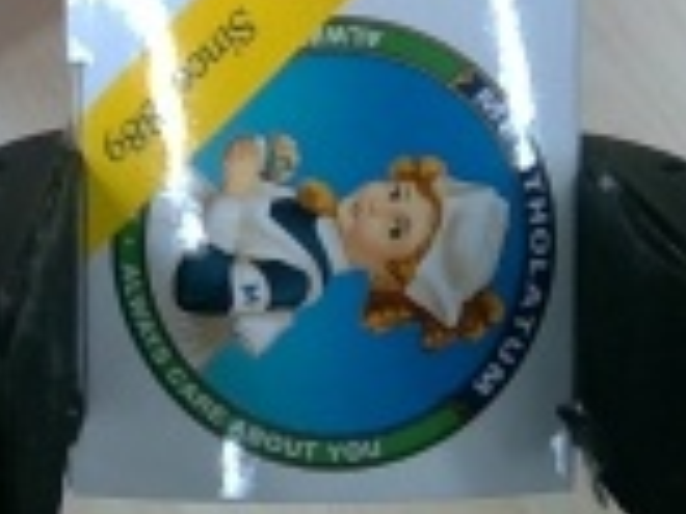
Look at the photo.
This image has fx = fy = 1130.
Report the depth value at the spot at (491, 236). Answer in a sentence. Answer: Seen from the camera, the spot at (491, 236) lies at a depth of 10.0 centimeters.
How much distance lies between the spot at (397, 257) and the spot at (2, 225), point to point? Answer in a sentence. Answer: The straight-line distance between the spot at (397, 257) and the spot at (2, 225) is 3.4 centimeters.
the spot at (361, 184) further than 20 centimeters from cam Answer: no
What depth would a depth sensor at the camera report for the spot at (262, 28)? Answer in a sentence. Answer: From where the picture was taken, the spot at (262, 28) is about 9.7 centimeters away.
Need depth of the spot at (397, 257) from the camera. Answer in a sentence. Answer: The range from the camera to the spot at (397, 257) is 9.9 centimeters.
